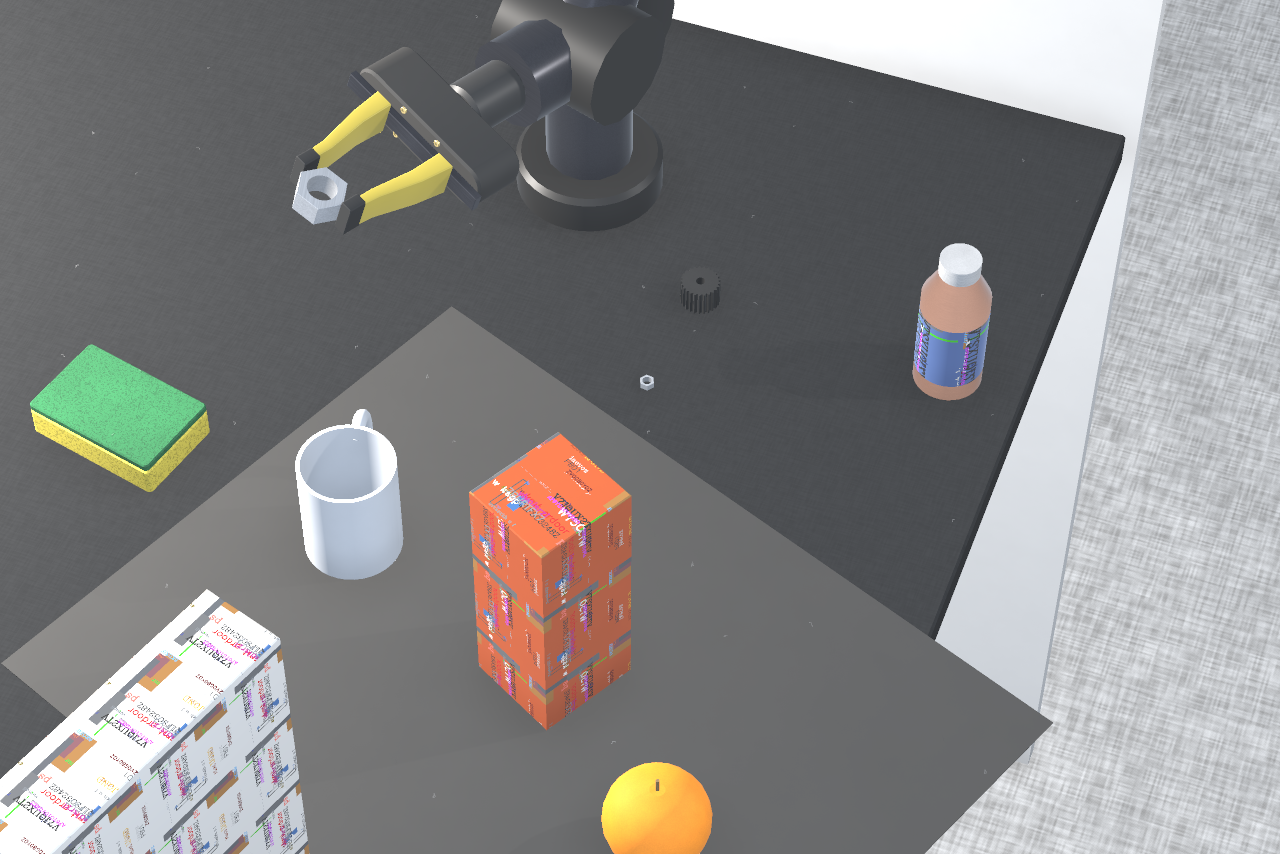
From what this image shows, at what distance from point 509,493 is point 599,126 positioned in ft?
1.449

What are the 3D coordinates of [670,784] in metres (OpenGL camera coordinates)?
(0.019, -0.226, -2.014)

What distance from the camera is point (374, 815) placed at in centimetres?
207.4

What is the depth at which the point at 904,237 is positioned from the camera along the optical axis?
7.903ft

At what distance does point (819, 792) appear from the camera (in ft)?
6.847

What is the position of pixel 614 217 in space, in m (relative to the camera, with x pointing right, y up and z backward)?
(-0.019, 0.158, -2.399)

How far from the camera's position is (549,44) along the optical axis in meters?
2.218

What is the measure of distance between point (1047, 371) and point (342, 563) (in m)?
0.777

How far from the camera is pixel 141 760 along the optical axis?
5.720 feet

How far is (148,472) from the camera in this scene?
2.229 meters

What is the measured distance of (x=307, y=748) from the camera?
2.107 metres

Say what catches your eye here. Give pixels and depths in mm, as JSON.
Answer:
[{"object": "mug", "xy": [350, 500], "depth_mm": 2133}, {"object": "bottle", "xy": [953, 325], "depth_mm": 2243}]

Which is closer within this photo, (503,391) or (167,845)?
(167,845)

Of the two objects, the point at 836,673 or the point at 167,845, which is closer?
the point at 167,845

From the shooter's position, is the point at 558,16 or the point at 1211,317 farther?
the point at 1211,317

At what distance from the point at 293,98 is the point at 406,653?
549mm

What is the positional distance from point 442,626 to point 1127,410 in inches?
56.64

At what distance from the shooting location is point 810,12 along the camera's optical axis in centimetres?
250.4
